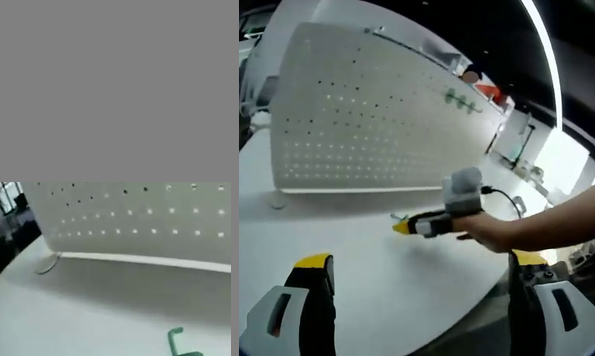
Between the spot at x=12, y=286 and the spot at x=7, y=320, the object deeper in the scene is the spot at x=12, y=286.
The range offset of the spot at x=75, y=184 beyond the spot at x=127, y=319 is 3.9 centimetres.
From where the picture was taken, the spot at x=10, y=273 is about 40.5 centimetres away.
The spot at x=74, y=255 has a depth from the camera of 32.4 centimetres.
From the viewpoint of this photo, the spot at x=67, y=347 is 17.0 centimetres away.
